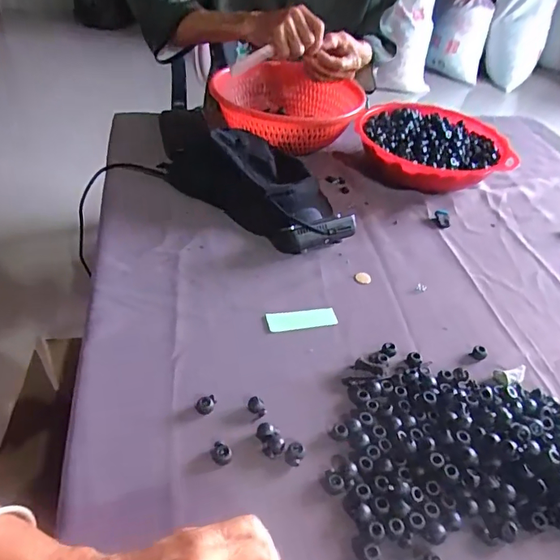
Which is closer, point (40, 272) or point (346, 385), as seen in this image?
point (346, 385)

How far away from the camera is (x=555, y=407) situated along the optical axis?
1.434 feet

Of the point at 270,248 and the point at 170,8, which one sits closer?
the point at 270,248

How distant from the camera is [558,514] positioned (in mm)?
368

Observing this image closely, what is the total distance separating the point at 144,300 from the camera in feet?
1.685

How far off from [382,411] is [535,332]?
9.16 inches

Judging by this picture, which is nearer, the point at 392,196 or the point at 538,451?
the point at 538,451

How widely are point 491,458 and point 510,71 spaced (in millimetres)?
2588

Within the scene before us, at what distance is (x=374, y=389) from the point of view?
445mm

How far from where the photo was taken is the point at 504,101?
2.535 m

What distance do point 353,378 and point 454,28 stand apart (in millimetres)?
2423

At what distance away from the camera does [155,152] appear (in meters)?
0.872

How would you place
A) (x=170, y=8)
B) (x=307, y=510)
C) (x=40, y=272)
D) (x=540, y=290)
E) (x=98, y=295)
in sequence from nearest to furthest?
(x=307, y=510) < (x=98, y=295) < (x=540, y=290) < (x=170, y=8) < (x=40, y=272)

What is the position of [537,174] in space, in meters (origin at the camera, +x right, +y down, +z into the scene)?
(0.449, -0.184, 0.798)

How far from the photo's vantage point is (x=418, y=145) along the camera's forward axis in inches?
27.68

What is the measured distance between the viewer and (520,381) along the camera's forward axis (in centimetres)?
46.9

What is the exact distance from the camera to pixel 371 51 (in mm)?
837

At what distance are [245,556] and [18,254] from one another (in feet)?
4.542

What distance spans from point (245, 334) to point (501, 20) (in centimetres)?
245.4

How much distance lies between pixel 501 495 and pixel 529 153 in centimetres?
69.1

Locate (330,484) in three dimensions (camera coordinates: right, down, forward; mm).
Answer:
(41, 168, 375)

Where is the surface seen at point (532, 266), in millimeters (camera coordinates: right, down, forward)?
(342, -18, 619)

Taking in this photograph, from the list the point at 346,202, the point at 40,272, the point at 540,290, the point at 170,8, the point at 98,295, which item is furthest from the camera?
the point at 40,272
